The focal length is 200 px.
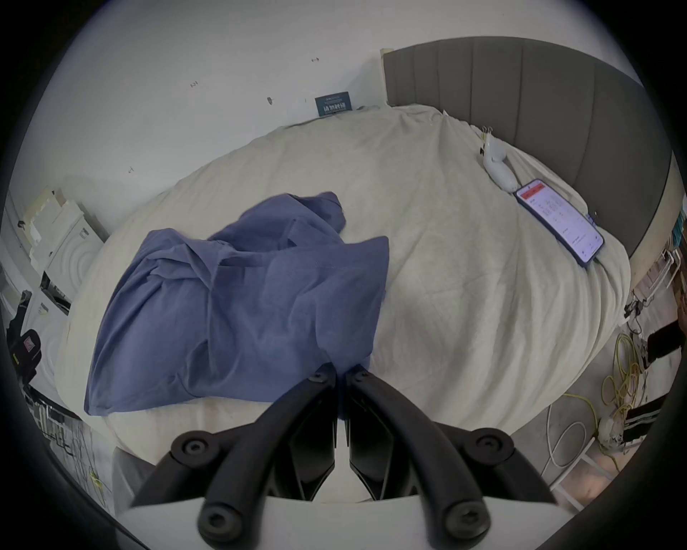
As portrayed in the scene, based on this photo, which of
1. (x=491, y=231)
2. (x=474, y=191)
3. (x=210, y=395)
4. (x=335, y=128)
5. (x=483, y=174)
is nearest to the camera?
(x=210, y=395)

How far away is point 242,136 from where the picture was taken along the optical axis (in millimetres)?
827

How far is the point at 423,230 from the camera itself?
221mm

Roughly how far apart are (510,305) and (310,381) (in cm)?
18.2

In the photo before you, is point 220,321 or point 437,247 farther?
point 437,247

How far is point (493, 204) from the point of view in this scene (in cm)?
22.4

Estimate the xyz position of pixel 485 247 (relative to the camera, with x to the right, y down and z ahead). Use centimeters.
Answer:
(15.5, -3.1, 18.8)

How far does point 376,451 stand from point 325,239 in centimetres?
17.6

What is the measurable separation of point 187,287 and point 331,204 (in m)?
0.223

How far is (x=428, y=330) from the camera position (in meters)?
0.160

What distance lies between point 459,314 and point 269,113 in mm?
1166

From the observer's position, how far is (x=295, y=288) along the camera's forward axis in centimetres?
16.0

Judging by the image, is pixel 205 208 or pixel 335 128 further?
pixel 335 128

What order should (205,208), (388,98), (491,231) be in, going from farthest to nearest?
(388,98)
(205,208)
(491,231)

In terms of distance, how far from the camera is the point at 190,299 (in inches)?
8.26

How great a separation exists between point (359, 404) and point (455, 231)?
0.212 metres

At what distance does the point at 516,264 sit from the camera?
166 millimetres

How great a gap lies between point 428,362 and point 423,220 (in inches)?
6.43

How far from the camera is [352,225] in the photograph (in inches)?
9.95

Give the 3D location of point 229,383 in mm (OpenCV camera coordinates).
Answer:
(-100, 94, 144)

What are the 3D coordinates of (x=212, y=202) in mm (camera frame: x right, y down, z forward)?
(-308, -170, 392)

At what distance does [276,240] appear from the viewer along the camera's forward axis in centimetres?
23.0

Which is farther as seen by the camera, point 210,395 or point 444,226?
point 444,226
